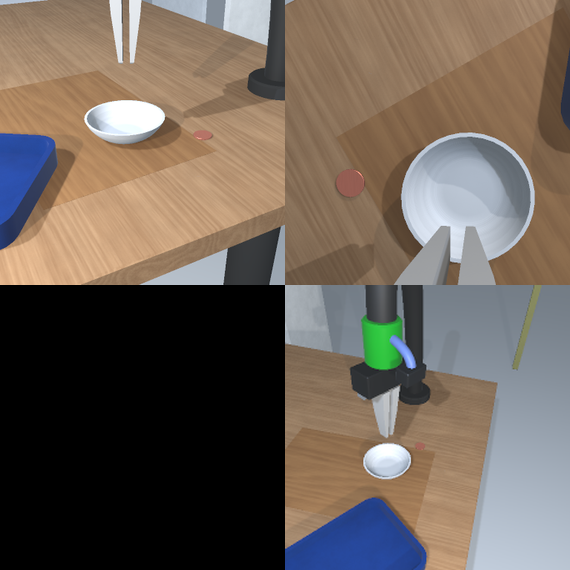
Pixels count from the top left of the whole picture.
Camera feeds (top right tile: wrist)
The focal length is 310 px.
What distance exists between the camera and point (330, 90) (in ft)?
0.853

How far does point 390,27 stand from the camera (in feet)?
0.813

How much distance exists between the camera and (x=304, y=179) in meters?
0.271

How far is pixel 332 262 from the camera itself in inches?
10.83

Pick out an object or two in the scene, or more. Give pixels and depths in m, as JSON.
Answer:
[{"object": "coin", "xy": [350, 182], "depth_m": 0.263}, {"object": "bowl", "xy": [468, 193], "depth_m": 0.248}]

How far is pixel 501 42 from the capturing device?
9.29 inches

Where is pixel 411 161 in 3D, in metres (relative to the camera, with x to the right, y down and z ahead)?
(-0.012, 0.015, 0.256)

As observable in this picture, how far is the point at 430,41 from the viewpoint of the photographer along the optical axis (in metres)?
0.244

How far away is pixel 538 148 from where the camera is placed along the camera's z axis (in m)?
0.240

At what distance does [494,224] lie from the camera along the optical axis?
0.243m

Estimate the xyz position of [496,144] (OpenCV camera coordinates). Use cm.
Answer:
(5.0, 0.2, 22.1)

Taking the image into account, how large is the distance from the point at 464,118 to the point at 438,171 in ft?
0.154
